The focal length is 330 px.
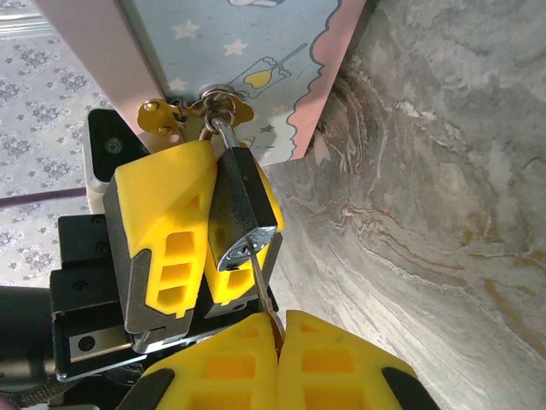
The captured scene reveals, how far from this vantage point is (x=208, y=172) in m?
0.102

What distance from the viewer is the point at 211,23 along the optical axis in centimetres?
8.2

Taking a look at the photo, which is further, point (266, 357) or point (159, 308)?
point (159, 308)

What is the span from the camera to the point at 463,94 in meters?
0.072

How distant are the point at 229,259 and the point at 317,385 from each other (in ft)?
0.182

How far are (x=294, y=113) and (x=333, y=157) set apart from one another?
30 millimetres

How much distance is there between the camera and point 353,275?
0.516ft

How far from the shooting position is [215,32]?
8.5 cm

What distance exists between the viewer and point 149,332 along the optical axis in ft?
0.410

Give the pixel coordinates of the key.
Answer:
[258, 278]

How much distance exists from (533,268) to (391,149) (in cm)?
5.2

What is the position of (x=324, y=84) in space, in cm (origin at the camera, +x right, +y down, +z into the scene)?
(1.8, -4.4, 12.1)

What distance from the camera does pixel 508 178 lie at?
0.065m

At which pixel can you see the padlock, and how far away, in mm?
(243, 213), 94 mm

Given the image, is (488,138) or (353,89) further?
(353,89)

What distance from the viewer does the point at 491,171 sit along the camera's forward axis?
0.069 meters

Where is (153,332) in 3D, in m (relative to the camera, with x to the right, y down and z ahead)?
(-0.046, 0.048, 0.126)

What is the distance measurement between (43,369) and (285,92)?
7.81 inches

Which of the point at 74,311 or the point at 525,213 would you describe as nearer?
the point at 525,213
